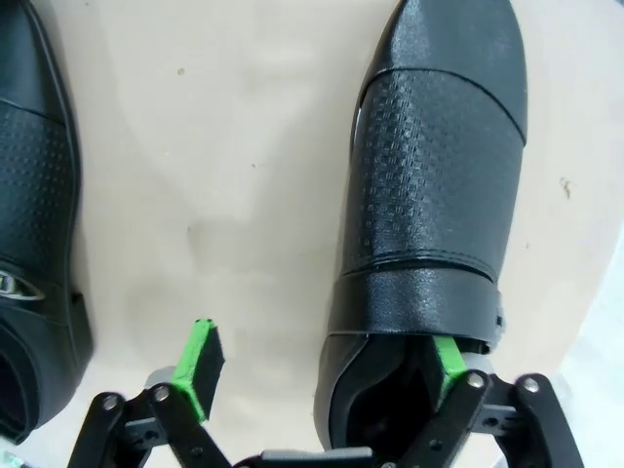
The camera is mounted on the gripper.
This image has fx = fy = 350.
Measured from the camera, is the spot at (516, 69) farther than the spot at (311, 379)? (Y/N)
N.
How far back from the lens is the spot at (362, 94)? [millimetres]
145 mm.
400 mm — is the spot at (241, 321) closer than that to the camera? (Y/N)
Y.
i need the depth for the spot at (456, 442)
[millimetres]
68 mm.
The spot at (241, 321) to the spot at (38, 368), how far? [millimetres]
133 mm.
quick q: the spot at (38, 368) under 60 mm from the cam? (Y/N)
N.
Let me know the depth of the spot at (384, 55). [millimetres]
129 mm.
